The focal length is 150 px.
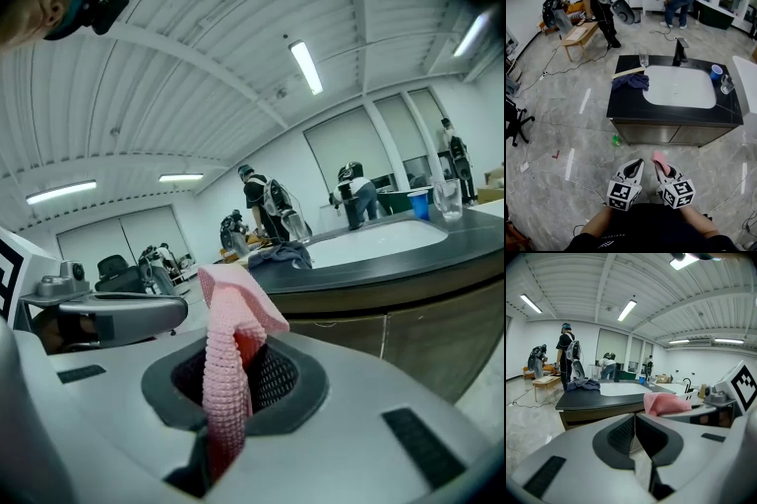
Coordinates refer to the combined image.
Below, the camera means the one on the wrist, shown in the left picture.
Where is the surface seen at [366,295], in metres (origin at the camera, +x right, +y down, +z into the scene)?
(0.212, 0.080, 0.238)

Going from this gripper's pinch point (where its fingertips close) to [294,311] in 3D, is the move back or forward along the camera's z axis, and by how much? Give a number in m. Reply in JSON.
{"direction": "forward", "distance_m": 0.218}

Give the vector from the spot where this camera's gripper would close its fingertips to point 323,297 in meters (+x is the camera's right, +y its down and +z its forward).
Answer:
(0.161, 0.038, 0.176)

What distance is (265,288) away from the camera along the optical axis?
0.36m

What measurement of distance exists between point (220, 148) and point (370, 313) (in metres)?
3.95

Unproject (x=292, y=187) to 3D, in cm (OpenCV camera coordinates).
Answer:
(100.2, -158.8, 350.5)

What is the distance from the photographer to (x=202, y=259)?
480.0cm

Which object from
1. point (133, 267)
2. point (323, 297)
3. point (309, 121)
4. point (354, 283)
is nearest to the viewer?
point (354, 283)

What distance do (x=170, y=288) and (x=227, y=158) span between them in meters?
3.65

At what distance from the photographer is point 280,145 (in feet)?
10.66

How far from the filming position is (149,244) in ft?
11.89

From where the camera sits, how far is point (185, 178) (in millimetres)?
3035

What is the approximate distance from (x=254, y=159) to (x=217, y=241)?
9.748 feet

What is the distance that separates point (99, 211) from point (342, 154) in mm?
5932

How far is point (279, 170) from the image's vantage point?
3.48m

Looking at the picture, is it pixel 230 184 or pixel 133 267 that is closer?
pixel 133 267

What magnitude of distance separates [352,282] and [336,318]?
9.8 centimetres

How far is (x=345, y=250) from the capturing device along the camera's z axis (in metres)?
0.43

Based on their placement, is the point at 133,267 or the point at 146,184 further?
the point at 146,184

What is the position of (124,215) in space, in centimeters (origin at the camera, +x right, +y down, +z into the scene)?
(-342.0, -98.8, 315.9)

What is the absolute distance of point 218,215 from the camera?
4761mm

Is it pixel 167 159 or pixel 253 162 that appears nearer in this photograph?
pixel 167 159

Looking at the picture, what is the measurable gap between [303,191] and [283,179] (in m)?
0.60

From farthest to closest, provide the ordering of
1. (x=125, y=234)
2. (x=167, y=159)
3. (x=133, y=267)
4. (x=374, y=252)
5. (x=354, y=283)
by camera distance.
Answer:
(x=125, y=234) > (x=167, y=159) > (x=133, y=267) > (x=374, y=252) > (x=354, y=283)

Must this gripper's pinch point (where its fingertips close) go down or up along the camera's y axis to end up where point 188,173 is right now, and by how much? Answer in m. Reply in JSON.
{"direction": "up", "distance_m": 1.872}

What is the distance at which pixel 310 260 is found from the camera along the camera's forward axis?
1.569ft

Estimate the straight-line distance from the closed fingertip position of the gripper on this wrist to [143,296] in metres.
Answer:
0.08
